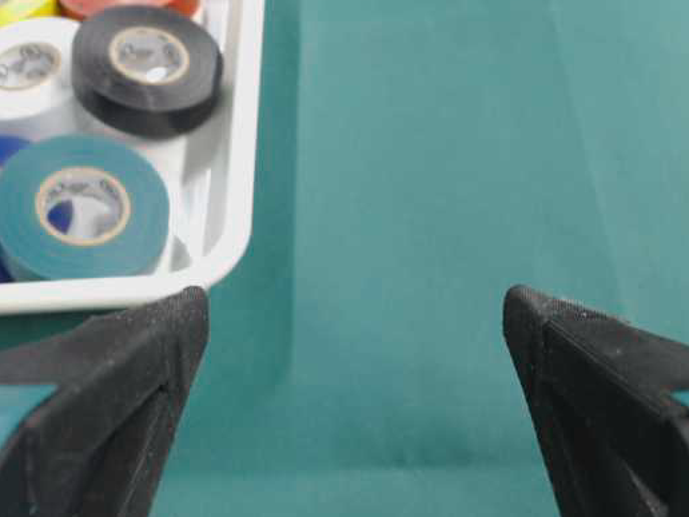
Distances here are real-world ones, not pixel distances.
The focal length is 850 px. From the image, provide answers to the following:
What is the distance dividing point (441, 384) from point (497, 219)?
8.5 cm

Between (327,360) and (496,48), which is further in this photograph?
(496,48)

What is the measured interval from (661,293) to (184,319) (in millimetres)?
247

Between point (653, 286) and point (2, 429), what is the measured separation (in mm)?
300

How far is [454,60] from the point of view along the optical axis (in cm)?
43.4

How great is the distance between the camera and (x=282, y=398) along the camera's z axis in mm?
324

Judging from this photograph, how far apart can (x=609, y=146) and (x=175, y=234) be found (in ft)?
0.66

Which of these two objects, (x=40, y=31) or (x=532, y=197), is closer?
(x=532, y=197)

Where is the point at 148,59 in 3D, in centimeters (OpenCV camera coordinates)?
(-9.3, -9.5, 40.4)

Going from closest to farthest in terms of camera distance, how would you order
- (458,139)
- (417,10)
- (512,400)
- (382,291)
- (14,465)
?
(14,465)
(512,400)
(382,291)
(458,139)
(417,10)

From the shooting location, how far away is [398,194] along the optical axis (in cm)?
38.2

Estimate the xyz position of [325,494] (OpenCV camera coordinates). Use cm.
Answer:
(-0.7, 8.4, 30.0)

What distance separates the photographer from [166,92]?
1.293 feet

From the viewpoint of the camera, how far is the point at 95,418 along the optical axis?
11.4cm

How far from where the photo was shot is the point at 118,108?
38.7 cm

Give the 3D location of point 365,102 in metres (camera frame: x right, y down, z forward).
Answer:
(0.010, -0.077, 0.420)

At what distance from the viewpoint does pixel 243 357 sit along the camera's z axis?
0.34 m

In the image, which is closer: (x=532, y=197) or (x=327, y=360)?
(x=327, y=360)

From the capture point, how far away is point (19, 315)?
35.2 centimetres

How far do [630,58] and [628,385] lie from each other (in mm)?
359

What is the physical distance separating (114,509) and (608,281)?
264mm

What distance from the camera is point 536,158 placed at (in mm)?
391

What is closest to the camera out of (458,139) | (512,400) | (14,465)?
(14,465)
